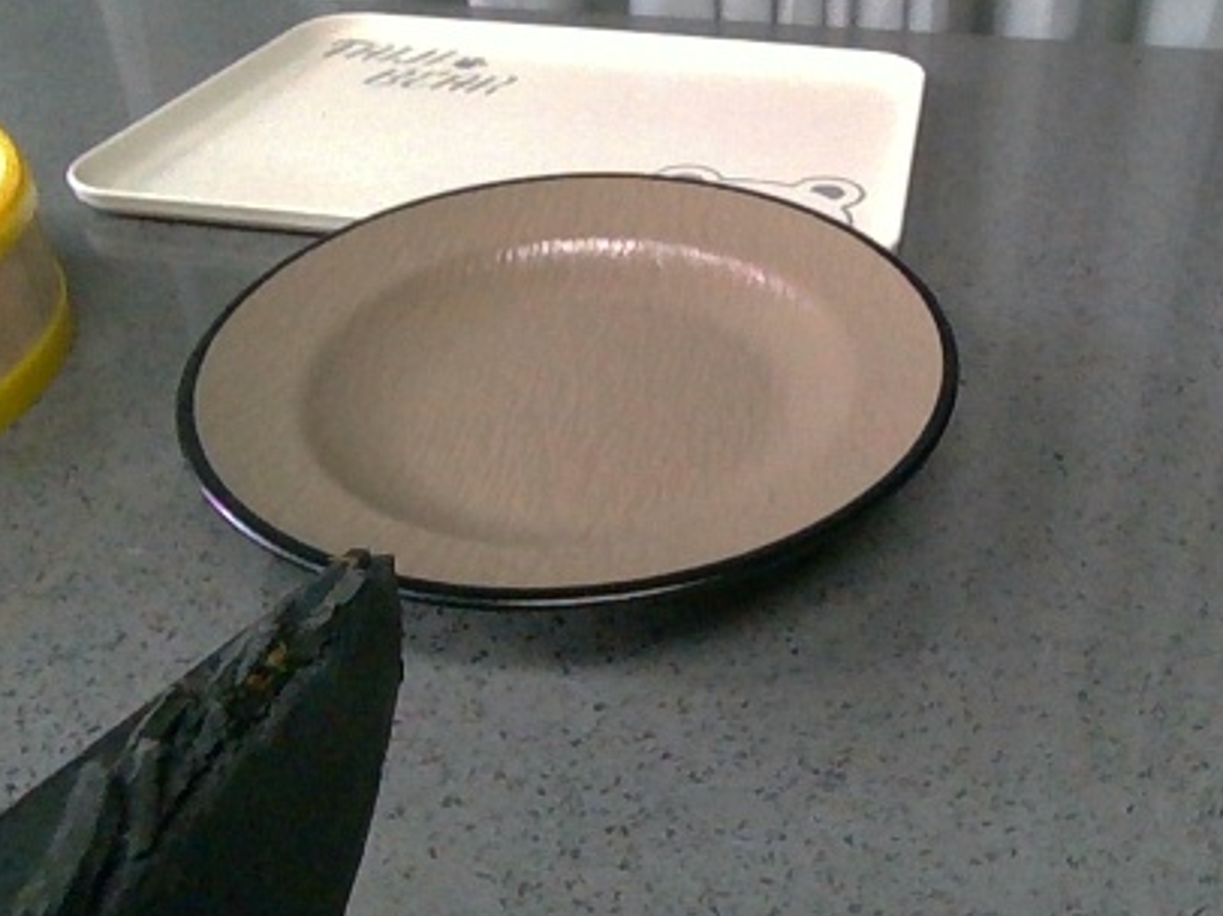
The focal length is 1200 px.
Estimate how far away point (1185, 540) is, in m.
0.353
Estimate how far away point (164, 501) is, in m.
0.360
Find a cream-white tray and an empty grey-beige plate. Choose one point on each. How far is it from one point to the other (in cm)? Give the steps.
Cream-white tray: at (528, 109), depth ≈ 64.4 cm
Empty grey-beige plate: at (570, 378), depth ≈ 38.5 cm
Gap across the image ≈ 14.6 cm
Depth gap = 64.4 − 38.5 = 25.9 cm
Straight-line distance = √(gap across the image² + depth gap²) = √(14.6² + 25.9²) = 29.7 cm
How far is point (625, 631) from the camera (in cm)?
31.7
